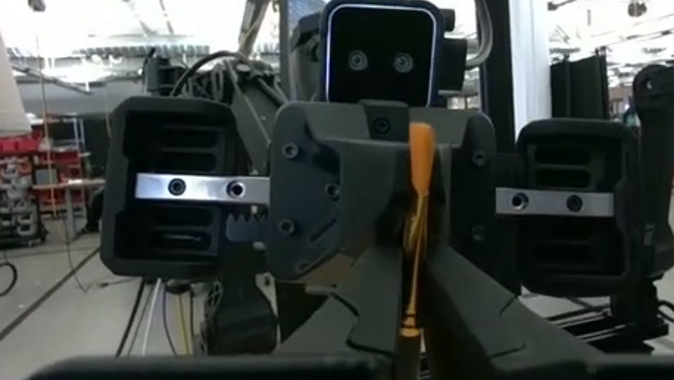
If I'm looking through this camera, how far away is the spot at <334, 131>?
6.0 inches
What distance is there between the raised orange-handled brush at <415, 220> and the spot at <334, 131>?
2.5 inches
Which one is closer up, the raised orange-handled brush at <415, 220> or the spot at <428, 118>?
The raised orange-handled brush at <415, 220>
I want the one farther from the camera, the spot at <529, 127> or the spot at <18, 231>.
The spot at <18, 231>
Report the depth value at the spot at <579, 249>.
6.9 inches
Which object lies further away from the lens, the spot at <536, 6> or the spot at <50, 171>?
The spot at <50, 171>
